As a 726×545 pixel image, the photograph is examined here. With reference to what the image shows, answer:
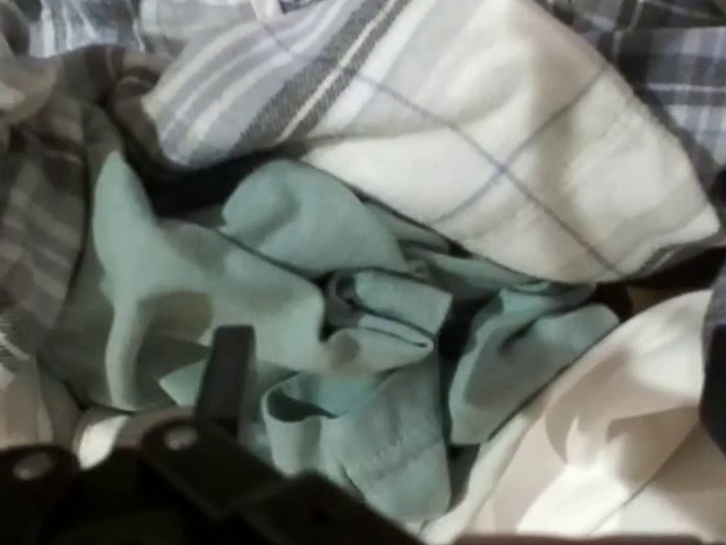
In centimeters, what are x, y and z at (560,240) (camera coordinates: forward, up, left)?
(22.5, 0.8, -5.3)

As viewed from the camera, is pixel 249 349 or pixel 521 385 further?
pixel 521 385

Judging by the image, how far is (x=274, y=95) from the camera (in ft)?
0.689

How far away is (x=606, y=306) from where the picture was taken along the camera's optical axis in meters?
0.243

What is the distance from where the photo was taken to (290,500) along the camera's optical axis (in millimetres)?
93

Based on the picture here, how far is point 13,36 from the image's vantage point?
20.8 cm

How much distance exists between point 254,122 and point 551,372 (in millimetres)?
103

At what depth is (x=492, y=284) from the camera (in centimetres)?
23.7

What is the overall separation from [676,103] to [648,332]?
2.45 inches

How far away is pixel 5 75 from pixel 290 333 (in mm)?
91

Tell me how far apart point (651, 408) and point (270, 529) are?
0.529ft

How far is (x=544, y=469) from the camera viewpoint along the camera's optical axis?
23.5cm

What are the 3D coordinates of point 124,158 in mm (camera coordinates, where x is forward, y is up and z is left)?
(203, 28, 59)

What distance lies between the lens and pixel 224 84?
0.211m

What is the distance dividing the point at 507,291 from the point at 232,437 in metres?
0.130

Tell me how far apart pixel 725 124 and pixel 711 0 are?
0.038 metres

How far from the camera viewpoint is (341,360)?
0.704 feet

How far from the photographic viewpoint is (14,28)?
20.8 cm

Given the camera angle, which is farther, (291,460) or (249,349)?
(291,460)

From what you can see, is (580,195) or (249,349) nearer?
(249,349)

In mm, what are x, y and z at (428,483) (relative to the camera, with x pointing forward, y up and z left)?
(229, -58, -18)
